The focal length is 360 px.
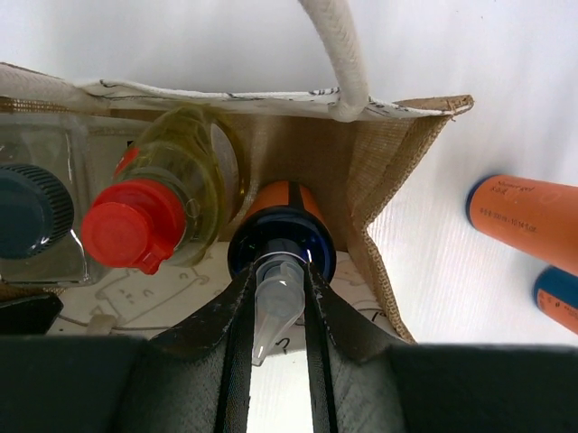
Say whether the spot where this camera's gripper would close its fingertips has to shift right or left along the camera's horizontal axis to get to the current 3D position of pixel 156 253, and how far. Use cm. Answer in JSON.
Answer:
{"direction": "left", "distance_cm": 3.8}

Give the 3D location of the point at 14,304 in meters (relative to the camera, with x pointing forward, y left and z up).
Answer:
(0.167, 0.131, -0.041)

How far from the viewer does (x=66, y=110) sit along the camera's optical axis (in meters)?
0.144

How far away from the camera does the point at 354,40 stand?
0.097m

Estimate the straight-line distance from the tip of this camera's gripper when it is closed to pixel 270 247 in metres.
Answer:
0.021

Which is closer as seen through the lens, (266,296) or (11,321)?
(266,296)

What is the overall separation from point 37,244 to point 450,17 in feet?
1.079

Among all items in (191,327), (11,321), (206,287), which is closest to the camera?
(191,327)

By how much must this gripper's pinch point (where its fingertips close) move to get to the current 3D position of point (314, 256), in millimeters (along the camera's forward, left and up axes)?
(30, -17, 1)

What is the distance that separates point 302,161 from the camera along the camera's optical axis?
0.306m

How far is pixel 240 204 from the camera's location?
303 millimetres

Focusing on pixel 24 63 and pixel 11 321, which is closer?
pixel 11 321

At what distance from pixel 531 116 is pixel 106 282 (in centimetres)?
36.7

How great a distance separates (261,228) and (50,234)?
0.089m

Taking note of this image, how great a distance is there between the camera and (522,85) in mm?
305

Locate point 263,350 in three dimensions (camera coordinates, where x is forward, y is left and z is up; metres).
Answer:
(0.143, 0.010, -0.053)

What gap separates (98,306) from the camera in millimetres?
205

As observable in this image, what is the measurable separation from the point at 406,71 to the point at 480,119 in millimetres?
79

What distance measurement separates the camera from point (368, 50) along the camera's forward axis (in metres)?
0.291

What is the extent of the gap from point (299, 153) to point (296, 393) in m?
0.242

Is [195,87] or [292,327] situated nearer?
[292,327]

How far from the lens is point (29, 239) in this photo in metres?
0.130

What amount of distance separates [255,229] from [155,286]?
0.096 meters

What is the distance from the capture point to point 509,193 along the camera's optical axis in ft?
0.898

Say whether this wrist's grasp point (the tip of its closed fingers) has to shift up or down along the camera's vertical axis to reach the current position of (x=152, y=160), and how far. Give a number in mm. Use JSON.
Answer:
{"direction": "up", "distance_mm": 44}

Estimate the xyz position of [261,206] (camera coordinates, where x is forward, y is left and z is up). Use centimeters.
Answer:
(19.9, 1.5, 0.8)

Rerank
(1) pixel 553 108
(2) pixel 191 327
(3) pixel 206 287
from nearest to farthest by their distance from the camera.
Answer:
(2) pixel 191 327 → (3) pixel 206 287 → (1) pixel 553 108
